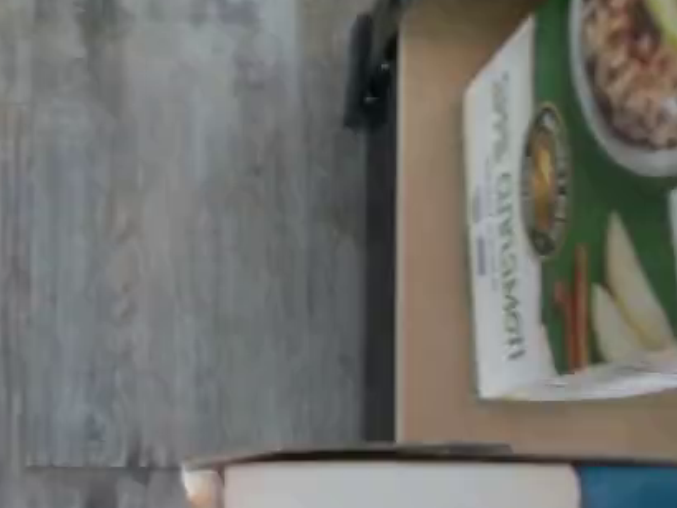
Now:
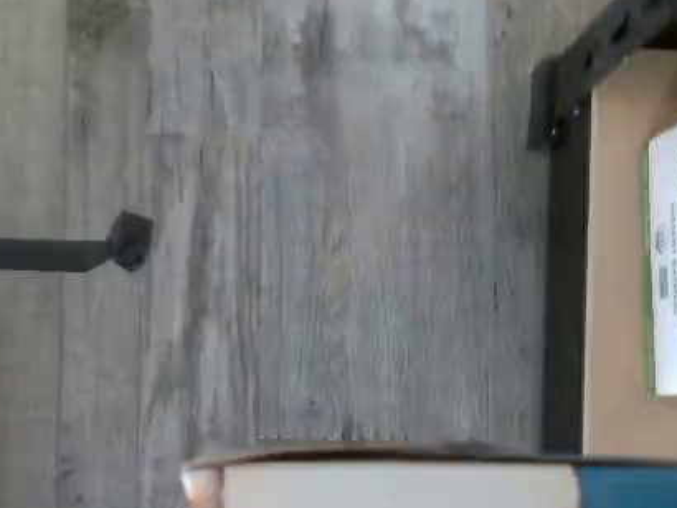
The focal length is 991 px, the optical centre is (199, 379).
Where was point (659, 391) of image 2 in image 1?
[482, 393]
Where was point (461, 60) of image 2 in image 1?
[268, 23]
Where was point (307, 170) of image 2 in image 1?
[89, 145]
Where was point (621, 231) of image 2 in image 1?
[436, 202]
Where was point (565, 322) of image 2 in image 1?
[381, 318]
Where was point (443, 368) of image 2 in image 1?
[248, 379]
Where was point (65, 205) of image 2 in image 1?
out of view
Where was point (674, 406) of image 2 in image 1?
[496, 411]
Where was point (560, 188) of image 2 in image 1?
[376, 165]
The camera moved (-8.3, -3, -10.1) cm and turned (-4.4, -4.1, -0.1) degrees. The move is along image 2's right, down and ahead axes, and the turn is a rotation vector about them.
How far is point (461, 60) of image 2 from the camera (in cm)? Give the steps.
Match in image 1: (268, 23)
Lens distortion: small
Without the rotation = (268, 23) rotated by (4.4, 4.1, 0.1) degrees = (344, -69)
Shift in y = -69 − 60 = -129 px
Pixels from centre = -69 − 379 = -448 px
Depth = (focal length × move down − pixels from centre × move ahead) ÷ shift = (991 × (-3) − (-448) × (-10.1)) ÷ (-129) = (-2973 − 4524.8) ÷ (-129) = -7497.8 ÷ (-129) = 58.1 cm
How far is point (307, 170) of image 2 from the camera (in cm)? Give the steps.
Match in image 1: (89, 145)
Lens distortion: small
Without the rotation = (89, 145) rotated by (4.4, 4.1, 0.1) degrees = (159, 64)
Shift in x = 159 − 307 = -148 px
Pixels from centre = 159 − 199 = -40 px
Depth = (focal length × move right − pixels from centre × move ahead) ÷ shift = (991 × (-8.3) − (-40) × (-10.1)) ÷ (-148) = (-8225.3 − 404) ÷ (-148) = -8629.3 ÷ (-148) = 58.3 cm
